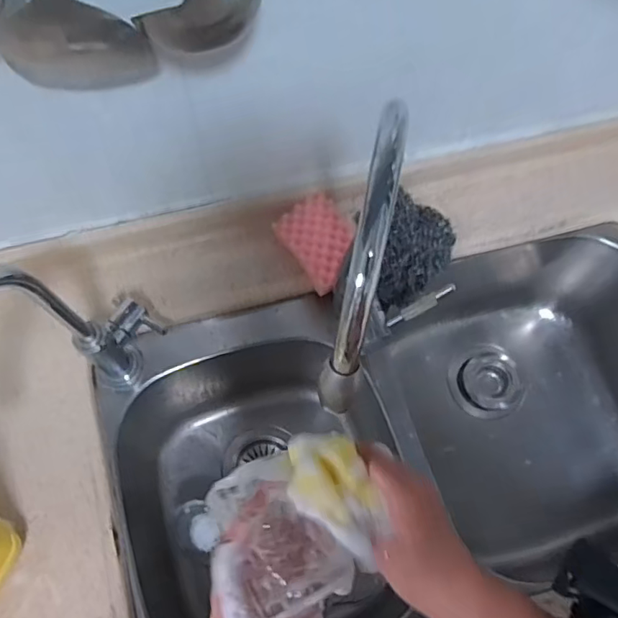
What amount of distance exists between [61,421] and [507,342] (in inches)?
24.42

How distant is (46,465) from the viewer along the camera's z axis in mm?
547

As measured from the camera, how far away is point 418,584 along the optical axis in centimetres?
32.0

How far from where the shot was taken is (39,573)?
49.9 centimetres

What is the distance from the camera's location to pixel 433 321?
2.661ft

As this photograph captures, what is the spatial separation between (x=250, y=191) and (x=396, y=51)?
0.206 m

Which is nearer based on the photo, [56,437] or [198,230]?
[56,437]

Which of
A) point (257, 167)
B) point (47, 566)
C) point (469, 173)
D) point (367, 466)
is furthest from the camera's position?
point (469, 173)

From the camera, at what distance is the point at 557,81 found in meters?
0.658

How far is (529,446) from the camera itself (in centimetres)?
74.3

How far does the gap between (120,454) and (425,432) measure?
0.405 m

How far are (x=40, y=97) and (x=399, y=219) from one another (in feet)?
1.211

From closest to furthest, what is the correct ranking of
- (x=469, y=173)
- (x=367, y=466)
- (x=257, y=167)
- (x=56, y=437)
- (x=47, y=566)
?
(x=367, y=466) < (x=47, y=566) < (x=56, y=437) < (x=257, y=167) < (x=469, y=173)

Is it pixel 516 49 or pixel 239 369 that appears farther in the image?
pixel 239 369

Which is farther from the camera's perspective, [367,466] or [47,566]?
[47,566]

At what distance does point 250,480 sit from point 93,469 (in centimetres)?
28.5

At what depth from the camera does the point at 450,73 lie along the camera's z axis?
1.923ft

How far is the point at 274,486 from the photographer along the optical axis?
336 mm

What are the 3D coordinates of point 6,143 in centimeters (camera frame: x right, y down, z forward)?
(-26.9, -14.2, 51.3)

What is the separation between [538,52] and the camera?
0.611 metres

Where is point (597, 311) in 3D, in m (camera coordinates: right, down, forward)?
(0.406, 0.008, 0.773)

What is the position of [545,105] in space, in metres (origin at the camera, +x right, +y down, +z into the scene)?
(0.279, -0.233, 0.685)

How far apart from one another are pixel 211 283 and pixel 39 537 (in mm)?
324
